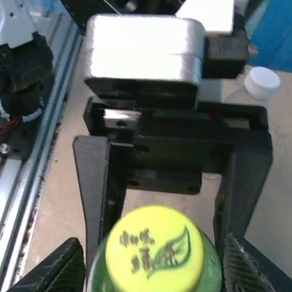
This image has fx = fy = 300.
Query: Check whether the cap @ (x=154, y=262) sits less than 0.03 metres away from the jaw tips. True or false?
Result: True
